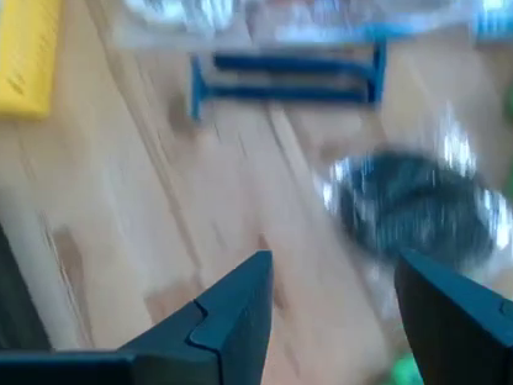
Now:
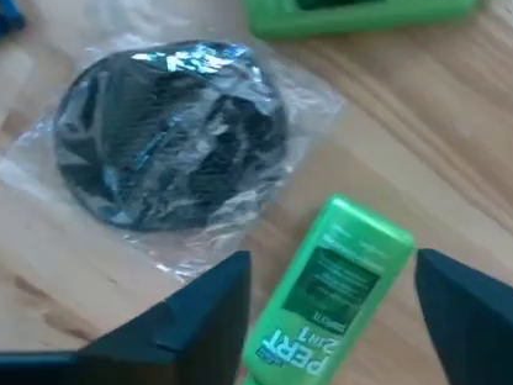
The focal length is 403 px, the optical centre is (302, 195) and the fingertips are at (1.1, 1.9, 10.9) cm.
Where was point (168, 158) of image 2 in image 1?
[411, 223]
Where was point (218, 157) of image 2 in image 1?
[437, 237]
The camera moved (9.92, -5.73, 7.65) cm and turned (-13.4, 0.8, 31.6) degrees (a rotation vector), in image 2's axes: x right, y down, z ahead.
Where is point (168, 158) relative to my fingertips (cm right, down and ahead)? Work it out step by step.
In image 1: (411, 223)
Lens distortion: small
Without the rotation = (411, 223) rotated by (13.4, -0.8, -31.6) degrees = (381, 71)
Disparity in x = 381 - 168 = 213 px
Pixels from centre = 381 - 302 = 79 px
Depth = (focal length * move right - pixels from centre * move ahead) / disparity = (403 * 9.92 - 79 * 7.65) / 213 = (3997.76 - 604.35) / 213 = 3393.41 / 213 = 15.9 cm
Right of the camera = (x - centre x) * depth / focal length = (168 - 302) * 15.9 / 403 = -5.3 cm
Down from the camera = (y - centre y) * depth / focal length = (158 - 195) * 15.9 / 403 = -1.5 cm
From the fingertips = (right, down, depth) - fingertips = (-5.3, -1.5, 15.9) - (1.1, 1.9, 10.9) = (-6.4, -3.4, 5.0) cm
Is that point where the fingertips would close? no
